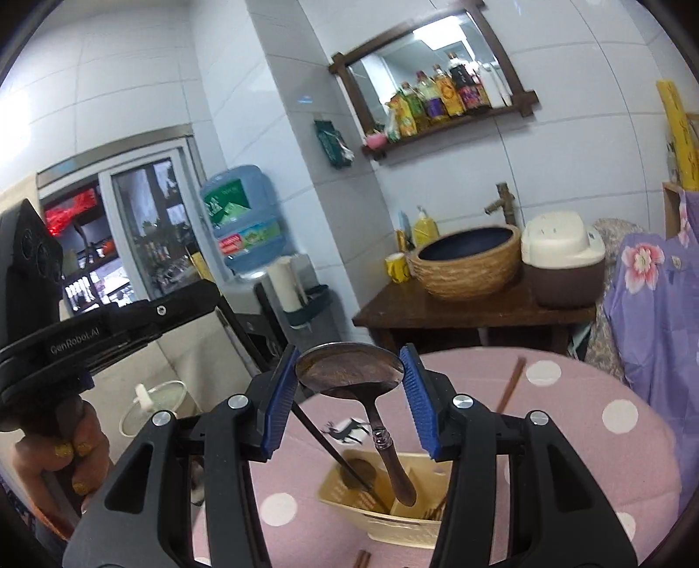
Question: Distance of pixel (562, 216) from camera < 400mm?
(1) No (2) Yes
Answer: 1

Question: Distance of pixel (406, 366) from camera < 56mm?
(1) Yes (2) No
Answer: 2

Question: Distance of pixel (306, 457) from camera < 200mm?
(1) No (2) Yes
Answer: 1

Question: Distance of pixel (490, 299) from camera < 900mm?
(1) No (2) Yes
Answer: 2

Question: Distance of pixel (228, 247) from camera < 2000mm?
(1) Yes (2) No
Answer: 1

